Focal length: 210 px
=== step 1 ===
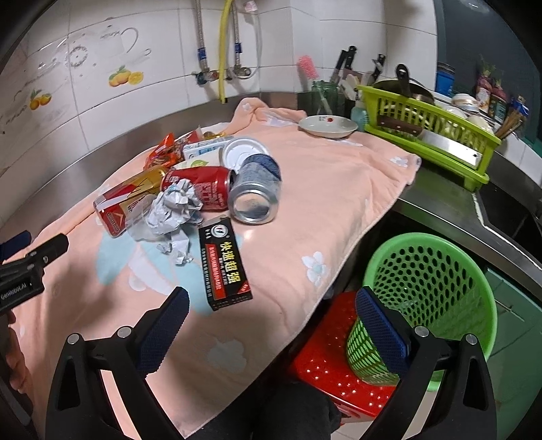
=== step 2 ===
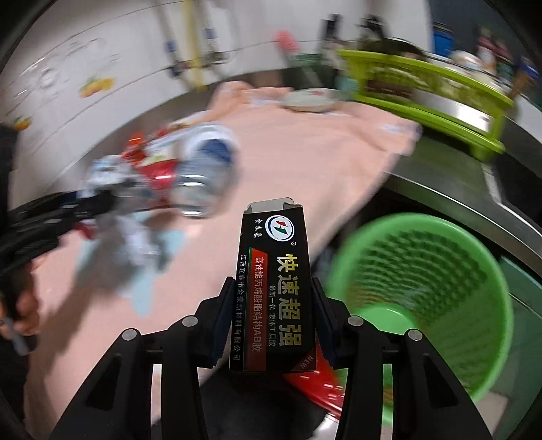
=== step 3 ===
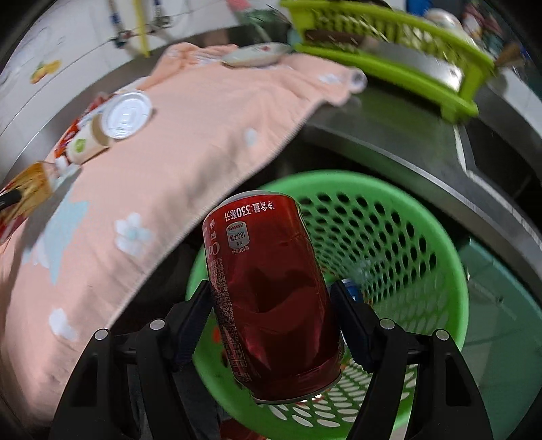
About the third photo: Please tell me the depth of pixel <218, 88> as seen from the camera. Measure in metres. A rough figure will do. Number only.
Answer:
0.30
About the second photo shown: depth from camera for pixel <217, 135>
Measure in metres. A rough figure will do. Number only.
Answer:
0.34
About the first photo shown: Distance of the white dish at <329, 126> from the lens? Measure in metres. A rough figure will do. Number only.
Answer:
0.60
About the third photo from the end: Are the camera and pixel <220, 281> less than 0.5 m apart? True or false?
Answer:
true
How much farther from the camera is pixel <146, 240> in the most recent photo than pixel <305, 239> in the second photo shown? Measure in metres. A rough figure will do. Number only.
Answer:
0.05
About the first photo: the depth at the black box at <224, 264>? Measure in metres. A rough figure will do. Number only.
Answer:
0.21
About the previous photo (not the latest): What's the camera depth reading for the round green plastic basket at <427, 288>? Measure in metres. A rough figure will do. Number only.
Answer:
0.29
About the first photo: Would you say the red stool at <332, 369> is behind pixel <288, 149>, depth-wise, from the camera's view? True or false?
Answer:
false
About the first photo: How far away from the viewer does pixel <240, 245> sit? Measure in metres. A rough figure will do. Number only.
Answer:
0.26
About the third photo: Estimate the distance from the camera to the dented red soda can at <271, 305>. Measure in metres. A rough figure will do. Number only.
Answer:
0.09
